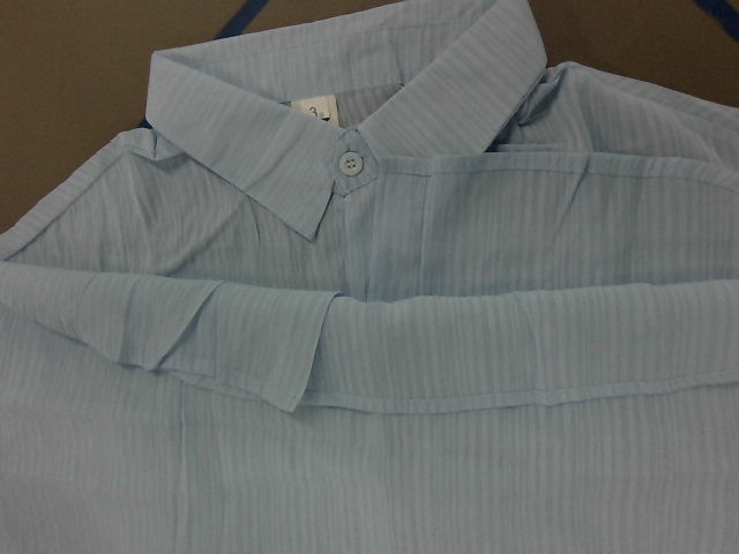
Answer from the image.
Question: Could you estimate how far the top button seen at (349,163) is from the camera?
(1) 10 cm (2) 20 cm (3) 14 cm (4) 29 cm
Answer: (4)

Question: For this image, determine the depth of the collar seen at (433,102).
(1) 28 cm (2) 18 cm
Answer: (1)

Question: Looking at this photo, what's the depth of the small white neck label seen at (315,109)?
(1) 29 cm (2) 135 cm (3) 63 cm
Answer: (1)

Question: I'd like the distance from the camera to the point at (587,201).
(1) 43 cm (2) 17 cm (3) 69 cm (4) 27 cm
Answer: (4)

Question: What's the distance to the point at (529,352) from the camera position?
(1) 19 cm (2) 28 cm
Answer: (2)

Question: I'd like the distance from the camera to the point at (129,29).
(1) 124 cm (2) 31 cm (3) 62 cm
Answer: (2)

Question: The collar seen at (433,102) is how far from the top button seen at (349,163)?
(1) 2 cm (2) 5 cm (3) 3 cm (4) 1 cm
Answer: (2)

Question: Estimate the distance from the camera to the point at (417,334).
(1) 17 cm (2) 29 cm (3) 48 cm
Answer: (2)

